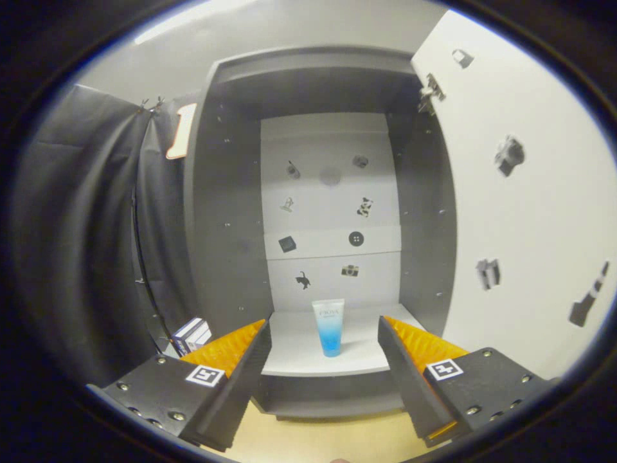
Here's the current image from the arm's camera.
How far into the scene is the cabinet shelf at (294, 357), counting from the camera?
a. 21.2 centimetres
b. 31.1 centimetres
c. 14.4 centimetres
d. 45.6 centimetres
b.
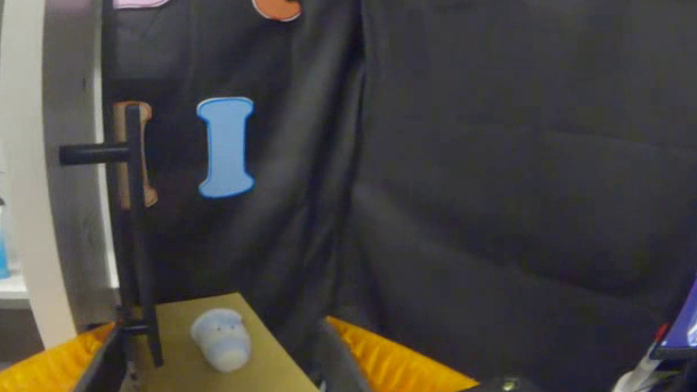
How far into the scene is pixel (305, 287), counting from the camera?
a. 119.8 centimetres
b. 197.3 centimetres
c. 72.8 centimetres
a.
